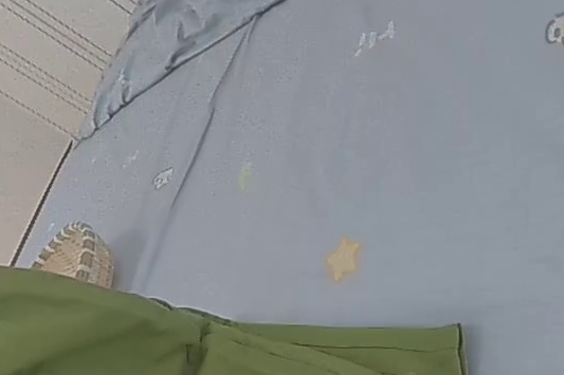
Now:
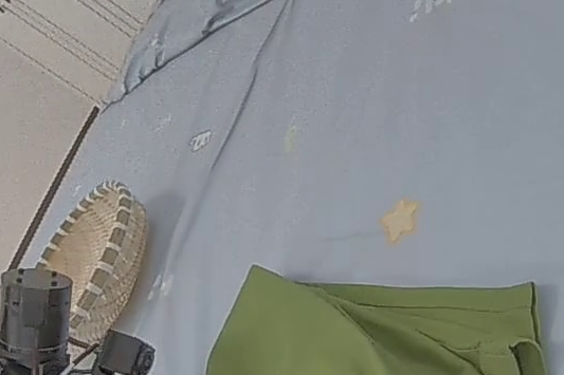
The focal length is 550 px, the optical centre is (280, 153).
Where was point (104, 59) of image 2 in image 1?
[77, 94]
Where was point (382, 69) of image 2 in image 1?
[328, 106]
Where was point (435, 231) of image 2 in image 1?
[374, 271]
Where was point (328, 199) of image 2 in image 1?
[277, 238]
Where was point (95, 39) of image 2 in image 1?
[67, 74]
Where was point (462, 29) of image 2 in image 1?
[403, 64]
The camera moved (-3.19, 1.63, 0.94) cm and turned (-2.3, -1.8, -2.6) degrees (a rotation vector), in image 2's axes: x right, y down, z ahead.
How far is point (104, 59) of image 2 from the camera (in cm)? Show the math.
Match in image 1: (77, 94)
Lens distortion: too large to triangulate
Depth by eye ≈ 236.8 cm
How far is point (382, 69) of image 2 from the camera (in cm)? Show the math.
Match in image 1: (328, 106)
Lens distortion: small
With the camera's turn undone = (328, 106) rotated by (2.3, 1.8, 2.6) degrees = (348, 86)
Parallax in x = 348 − 382 = -34 px
Pixels from centre = 348 − 280 = 68 px
Depth = (focal length × move right − pixels from centre × move ahead) / parallax = (550 × (-3.19) − 68 × 0.94) / (-34) = (-1754.5 − 63.92) / (-34) = -1818.42 / (-34) = 53.5 cm
